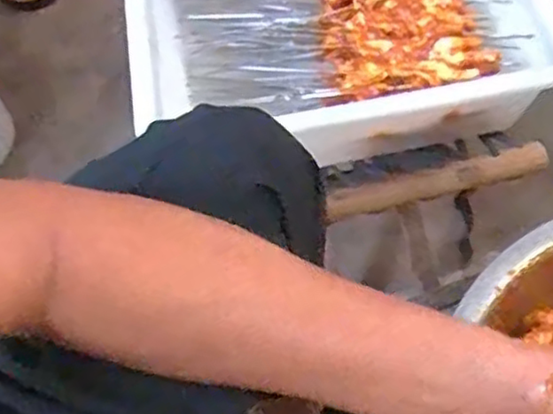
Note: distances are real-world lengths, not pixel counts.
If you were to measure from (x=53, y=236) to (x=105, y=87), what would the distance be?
0.82 metres

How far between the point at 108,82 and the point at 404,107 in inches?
26.12

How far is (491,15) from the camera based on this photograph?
0.60 metres

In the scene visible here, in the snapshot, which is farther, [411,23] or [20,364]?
[411,23]

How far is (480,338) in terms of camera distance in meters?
0.31

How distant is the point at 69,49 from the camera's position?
1.05 meters

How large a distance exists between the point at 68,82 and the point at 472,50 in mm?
689

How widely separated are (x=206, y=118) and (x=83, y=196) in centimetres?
10.5

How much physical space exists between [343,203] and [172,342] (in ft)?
0.91

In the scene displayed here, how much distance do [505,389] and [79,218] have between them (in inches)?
8.09

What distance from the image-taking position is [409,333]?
31.0cm

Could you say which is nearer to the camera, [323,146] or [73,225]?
[73,225]

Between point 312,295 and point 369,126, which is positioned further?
point 369,126

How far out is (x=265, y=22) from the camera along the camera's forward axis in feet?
2.17

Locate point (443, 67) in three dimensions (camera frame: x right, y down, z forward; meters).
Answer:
(0.143, -0.120, 0.553)

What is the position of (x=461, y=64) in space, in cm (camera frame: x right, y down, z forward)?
(15.9, -12.3, 55.1)

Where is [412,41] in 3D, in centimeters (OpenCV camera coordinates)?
(12.3, -15.0, 58.3)

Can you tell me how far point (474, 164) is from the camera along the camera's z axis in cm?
56.6

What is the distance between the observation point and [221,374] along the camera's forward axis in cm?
32.8

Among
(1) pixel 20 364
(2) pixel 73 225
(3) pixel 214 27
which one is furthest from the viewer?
(3) pixel 214 27

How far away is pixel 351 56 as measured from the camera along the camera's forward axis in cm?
60.5

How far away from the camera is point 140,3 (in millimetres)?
627

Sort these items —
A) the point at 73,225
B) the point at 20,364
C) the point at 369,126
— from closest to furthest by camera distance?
the point at 73,225
the point at 20,364
the point at 369,126
